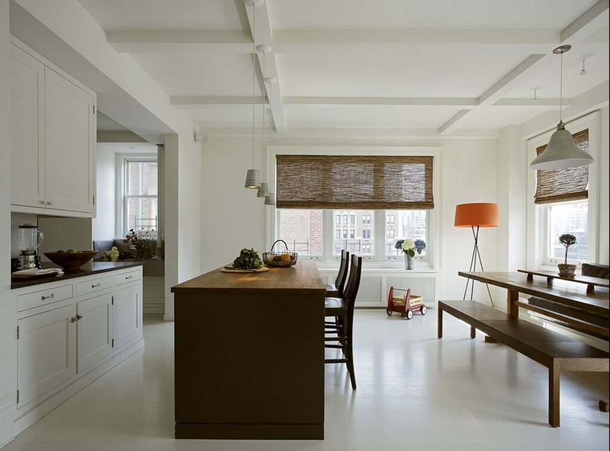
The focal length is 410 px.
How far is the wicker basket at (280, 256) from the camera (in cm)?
381.4
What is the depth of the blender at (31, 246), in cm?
291.6
